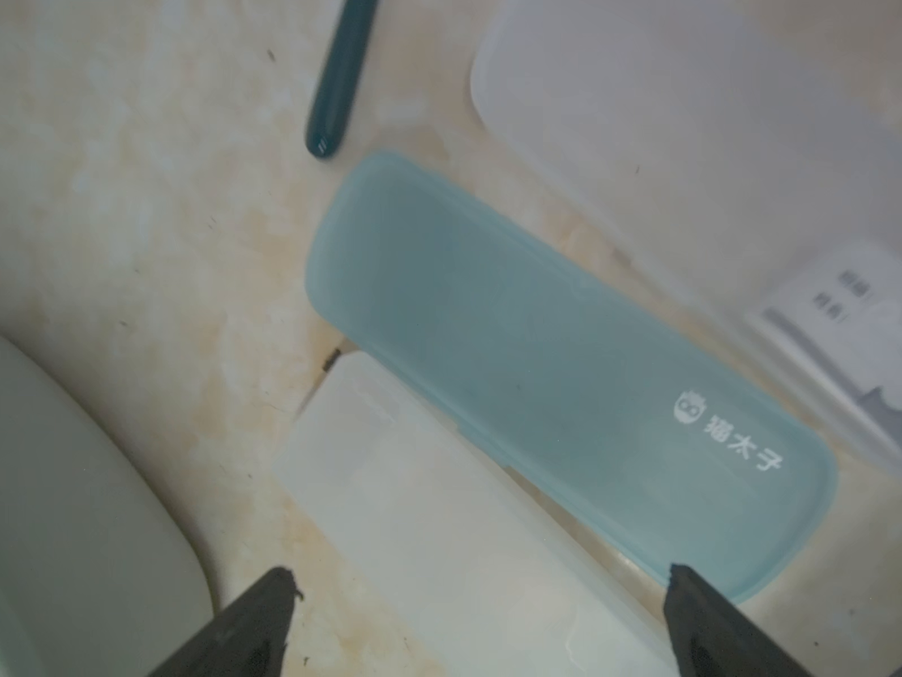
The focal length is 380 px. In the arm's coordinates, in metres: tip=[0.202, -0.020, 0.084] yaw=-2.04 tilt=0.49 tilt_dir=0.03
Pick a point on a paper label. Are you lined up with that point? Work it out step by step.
Paper label: at (894, 337)
Spot straight below the gripper: (525, 469)
Gap right in the picture ≈ 0.131 m
Gap up in the picture ≈ 0.056 m
Picture right, in the arm's axes = (cos(yaw), sin(yaw)) = (cos(-2.04), sin(-2.04)) = (-0.452, -0.892)
Picture up, in the arm's axes = (-sin(yaw), cos(yaw)) = (0.892, -0.452)
Move = gap right × picture right + gap up × picture up = 0.131 × (-0.452, -0.892) + 0.056 × (0.892, -0.452) = (-0.009, -0.142) m
New position = tip + move = (0.202, -0.020) + (-0.009, -0.142) = (0.193, -0.162) m
Length of the move = √((-0.009)² + (-0.142)²) = 0.142 m
Lined up (within 0.02 m)? 0.142 ≥ 0.02, so no
